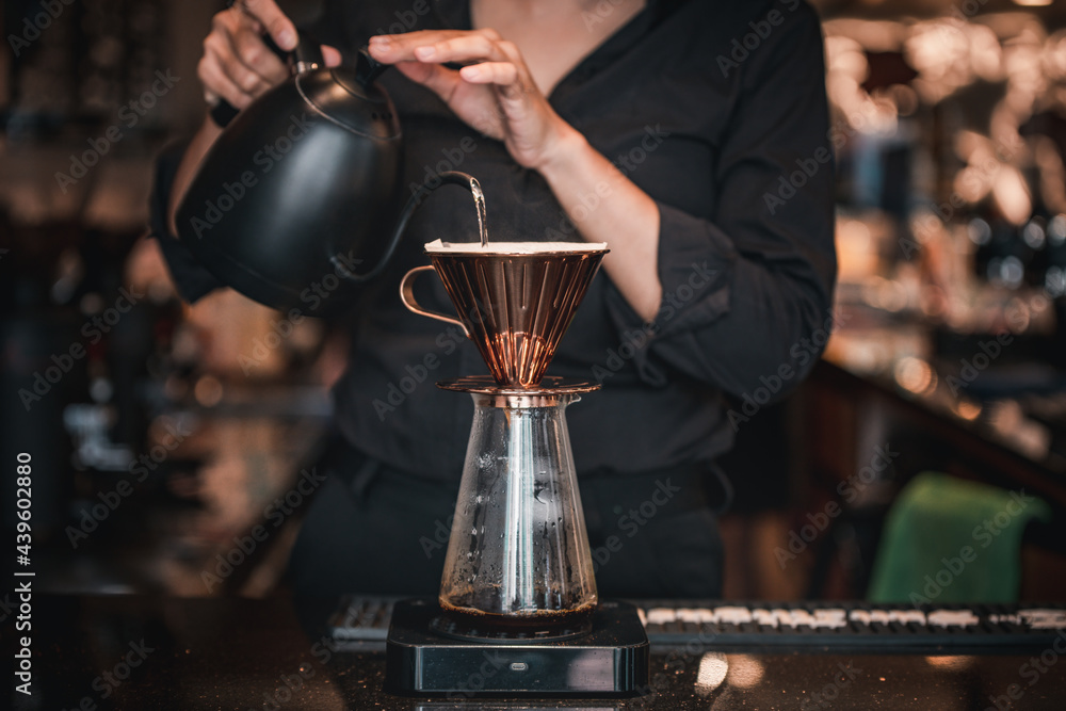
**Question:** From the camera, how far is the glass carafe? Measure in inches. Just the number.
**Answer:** 39.1

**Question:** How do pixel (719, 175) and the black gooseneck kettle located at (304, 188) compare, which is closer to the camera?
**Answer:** black gooseneck kettle located at (304, 188)

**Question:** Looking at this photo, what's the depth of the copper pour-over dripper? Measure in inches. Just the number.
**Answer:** 39.0

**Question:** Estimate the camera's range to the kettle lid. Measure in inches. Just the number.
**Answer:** 42.7

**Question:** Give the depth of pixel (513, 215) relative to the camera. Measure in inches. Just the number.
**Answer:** 47.0

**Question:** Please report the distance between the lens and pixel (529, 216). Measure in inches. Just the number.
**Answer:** 46.9

